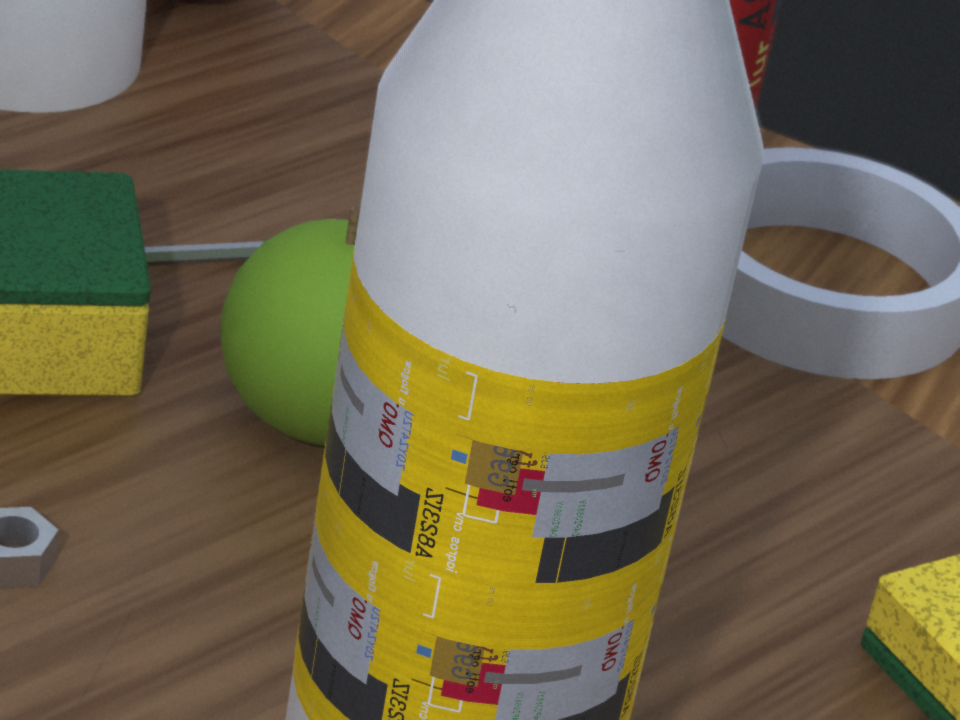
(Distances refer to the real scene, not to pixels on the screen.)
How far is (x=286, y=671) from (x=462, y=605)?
126 mm

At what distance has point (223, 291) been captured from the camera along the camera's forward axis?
2.652 feet

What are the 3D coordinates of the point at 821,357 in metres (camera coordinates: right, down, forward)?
(0.100, -0.001, 0.816)

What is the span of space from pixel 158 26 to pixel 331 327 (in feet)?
0.82

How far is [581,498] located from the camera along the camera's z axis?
0.55 meters

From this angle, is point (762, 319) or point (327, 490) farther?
point (762, 319)

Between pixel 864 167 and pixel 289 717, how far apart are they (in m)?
0.34

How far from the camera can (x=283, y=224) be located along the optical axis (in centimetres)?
84.3

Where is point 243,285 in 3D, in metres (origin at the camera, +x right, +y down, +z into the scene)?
(-0.062, -0.020, 0.733)

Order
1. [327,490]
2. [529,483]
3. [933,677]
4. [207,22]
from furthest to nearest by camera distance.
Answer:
[207,22]
[933,677]
[327,490]
[529,483]

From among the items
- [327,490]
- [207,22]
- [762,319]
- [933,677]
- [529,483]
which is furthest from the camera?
[207,22]

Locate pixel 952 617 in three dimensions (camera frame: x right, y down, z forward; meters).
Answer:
(0.118, 0.064, 0.693)

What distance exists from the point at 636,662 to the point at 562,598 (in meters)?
0.04

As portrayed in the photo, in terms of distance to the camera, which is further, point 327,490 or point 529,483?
point 327,490

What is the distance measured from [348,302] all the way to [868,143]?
1732 mm

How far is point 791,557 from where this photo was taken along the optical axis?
0.74 metres

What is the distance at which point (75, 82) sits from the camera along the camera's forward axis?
875 millimetres

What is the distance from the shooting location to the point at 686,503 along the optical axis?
2.484ft

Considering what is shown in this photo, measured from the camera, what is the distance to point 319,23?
0.95 m

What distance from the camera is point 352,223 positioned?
727 millimetres

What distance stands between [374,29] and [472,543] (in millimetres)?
432

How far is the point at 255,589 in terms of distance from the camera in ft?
2.30

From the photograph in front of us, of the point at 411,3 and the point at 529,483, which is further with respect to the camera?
the point at 411,3
